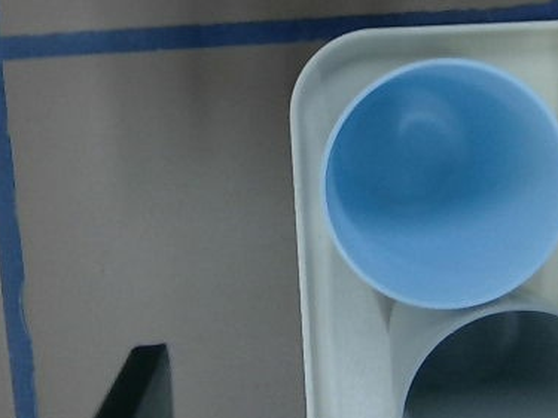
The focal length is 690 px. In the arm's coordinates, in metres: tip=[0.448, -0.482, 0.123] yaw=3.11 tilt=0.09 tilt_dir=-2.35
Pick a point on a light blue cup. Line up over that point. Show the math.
Light blue cup: pixel (448, 170)
Going straight down, the gripper lands at: (335, 233)
Offset right in the picture ≈ 0.047 m
Offset up in the picture ≈ 0.026 m
Picture right, in the arm's axes = (cos(yaw), sin(yaw)) = (cos(3.11), sin(3.11)) = (-1.000, 0.032)
Picture up, in the arm's axes = (-sin(yaw), cos(yaw)) = (-0.032, -1.000)
Move = offset right × picture right + offset up × picture up = 0.047 × (-1.000, 0.032) + 0.026 × (-0.032, -1.000) = (-0.048, -0.024) m
Goal = tip + move = (0.448, -0.482) + (-0.048, -0.024) = (0.400, -0.506) m
Distance to move = √((-0.048)² + (-0.024)²) = 0.054 m
Lined up to begin with (within 0.02 m)? 0.054 ≥ 0.02, so no
